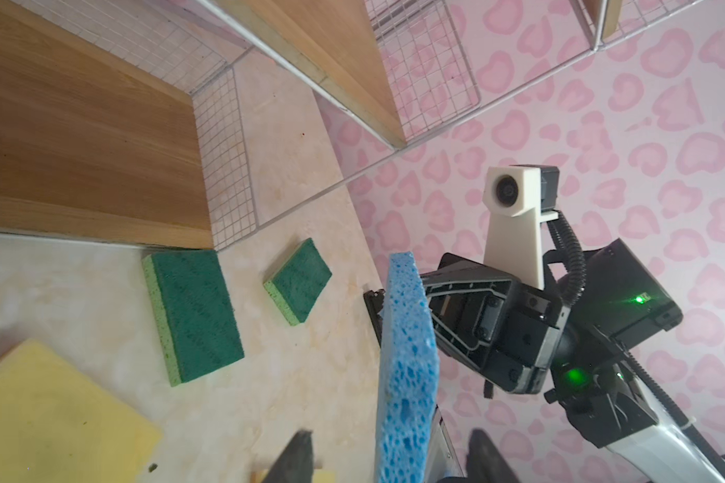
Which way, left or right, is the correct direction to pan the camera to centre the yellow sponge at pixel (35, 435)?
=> Left
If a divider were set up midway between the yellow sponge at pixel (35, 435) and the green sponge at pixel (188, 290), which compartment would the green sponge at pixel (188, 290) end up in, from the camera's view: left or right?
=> Right
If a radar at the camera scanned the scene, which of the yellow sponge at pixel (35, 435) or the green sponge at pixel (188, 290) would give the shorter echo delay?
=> The yellow sponge
